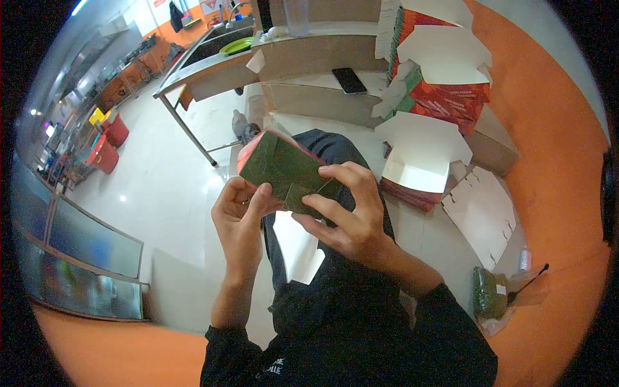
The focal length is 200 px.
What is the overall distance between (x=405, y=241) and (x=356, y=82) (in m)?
0.531

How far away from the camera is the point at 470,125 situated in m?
0.377

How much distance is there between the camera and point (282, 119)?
0.739 m

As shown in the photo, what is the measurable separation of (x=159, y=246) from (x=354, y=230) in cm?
154.5

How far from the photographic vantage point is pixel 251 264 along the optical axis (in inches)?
8.98

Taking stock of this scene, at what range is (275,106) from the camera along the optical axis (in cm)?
73.5

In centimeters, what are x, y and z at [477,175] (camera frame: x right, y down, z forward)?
(64.0, -8.4, 57.6)

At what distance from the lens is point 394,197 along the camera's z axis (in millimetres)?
543

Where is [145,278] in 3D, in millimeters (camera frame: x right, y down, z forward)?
(-1249, 603, 959)

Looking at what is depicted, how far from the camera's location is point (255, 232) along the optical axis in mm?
216

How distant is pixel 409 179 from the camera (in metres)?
0.503

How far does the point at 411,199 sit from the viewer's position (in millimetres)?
514

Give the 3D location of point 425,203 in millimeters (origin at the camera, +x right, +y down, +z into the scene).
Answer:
(317, 18, 501)

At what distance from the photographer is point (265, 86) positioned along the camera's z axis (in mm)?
650
